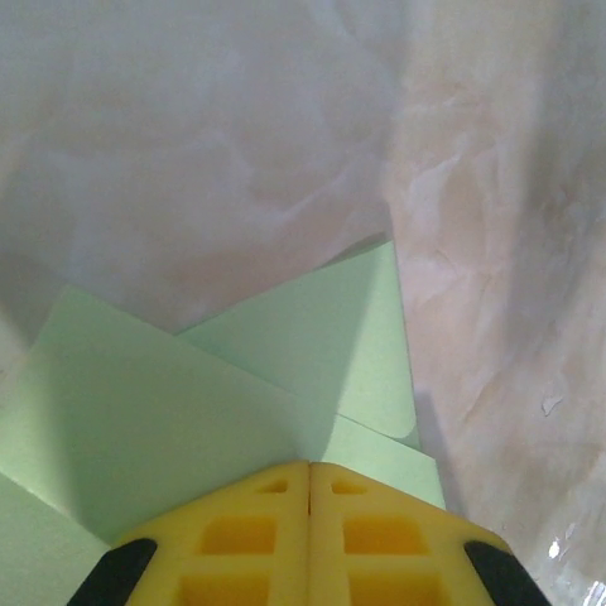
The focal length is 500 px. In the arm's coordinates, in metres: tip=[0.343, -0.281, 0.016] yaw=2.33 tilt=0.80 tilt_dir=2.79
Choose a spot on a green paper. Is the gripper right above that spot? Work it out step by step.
Green paper: pixel (322, 335)
Where the gripper would land: (300, 484)
Offset right in the image ≈ 0.005 m
Offset up in the image ≈ 0.028 m
Image right, in the arm's axes = (cos(yaw), sin(yaw)) = (cos(2.33), sin(2.33)) = (-0.688, 0.725)
Image up, in the arm's axes = (-sin(yaw), cos(yaw)) = (-0.725, -0.688)
Move = offset right · image right + offset up · image up = 0.005 · (-0.688, 0.725) + 0.028 · (-0.725, -0.688) = (-0.024, -0.016) m
Target = tip + move = (0.343, -0.281) + (-0.024, -0.016) = (0.319, -0.297) m
Distance to move = √((-0.024)² + (-0.016)²) = 0.029 m
Lined up (within 0.02 m)? 0.029 ≥ 0.02, so no
